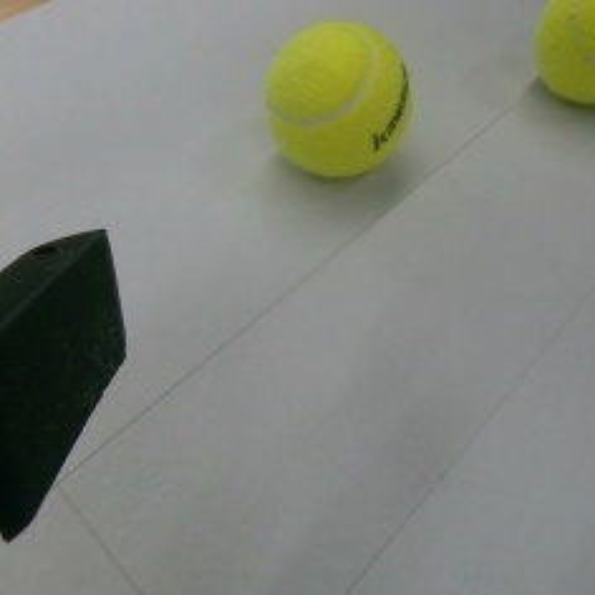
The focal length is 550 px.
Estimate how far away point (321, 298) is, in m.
0.23
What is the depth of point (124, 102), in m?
0.30
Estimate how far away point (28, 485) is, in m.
0.07
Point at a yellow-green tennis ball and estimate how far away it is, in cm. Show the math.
Pixel: (339, 89)
Edge pixels: (265, 98), (409, 98)
Size in the image = 409 - 265 = 144 px
Actual size ≈ 6.1 cm
Distance = focal length * actual size / size in the image = 550 * 6.1 / 144 = 23.3 cm
